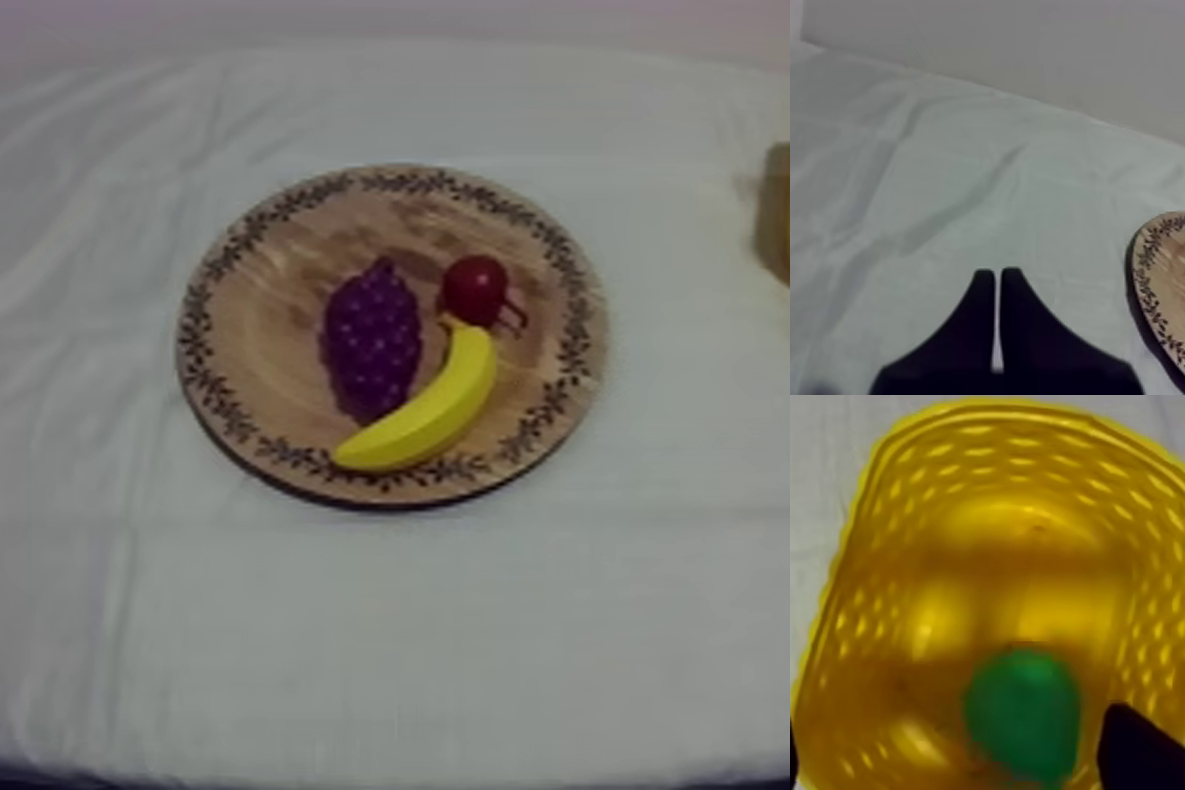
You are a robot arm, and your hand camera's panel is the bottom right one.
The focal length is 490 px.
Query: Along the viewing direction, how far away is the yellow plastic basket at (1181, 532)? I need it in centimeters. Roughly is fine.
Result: About 24cm
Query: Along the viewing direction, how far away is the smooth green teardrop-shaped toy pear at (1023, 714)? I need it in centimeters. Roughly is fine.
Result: About 25cm
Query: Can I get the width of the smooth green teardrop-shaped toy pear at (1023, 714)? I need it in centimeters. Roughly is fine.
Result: About 7cm
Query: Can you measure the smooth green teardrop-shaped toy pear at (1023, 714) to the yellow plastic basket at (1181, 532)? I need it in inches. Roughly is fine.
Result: About 5in
